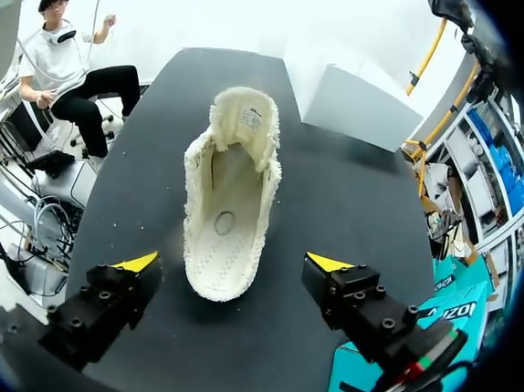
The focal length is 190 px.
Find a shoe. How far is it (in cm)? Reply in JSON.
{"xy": [228, 201], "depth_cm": 23.1}
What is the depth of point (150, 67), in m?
1.273
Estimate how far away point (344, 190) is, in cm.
28.6
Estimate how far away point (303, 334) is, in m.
0.173
